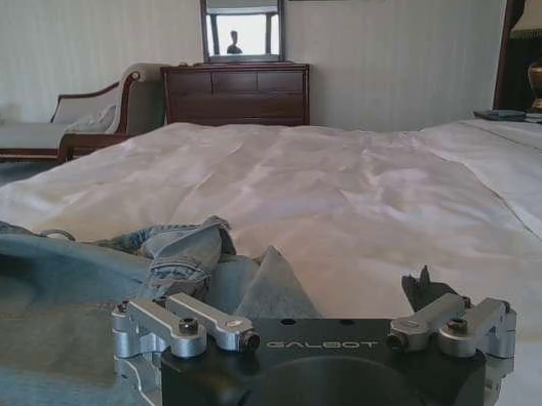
dark wooden dresser pixel	(234, 95)
measured distance the point at (218, 121) to the point at (292, 27)	1.04 m
depth of the wide white-sheeted bed at (376, 200)	0.77 m
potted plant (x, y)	Can't see any potted plant
crumpled light blue denim jacket position in the image	(79, 282)
